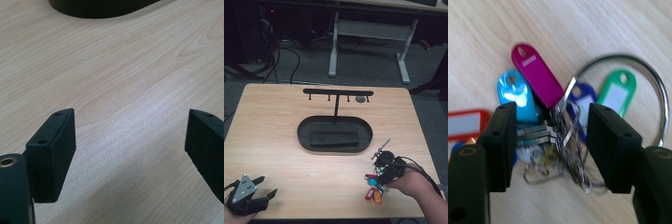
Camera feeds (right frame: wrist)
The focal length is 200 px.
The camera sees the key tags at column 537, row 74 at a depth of 13 cm.
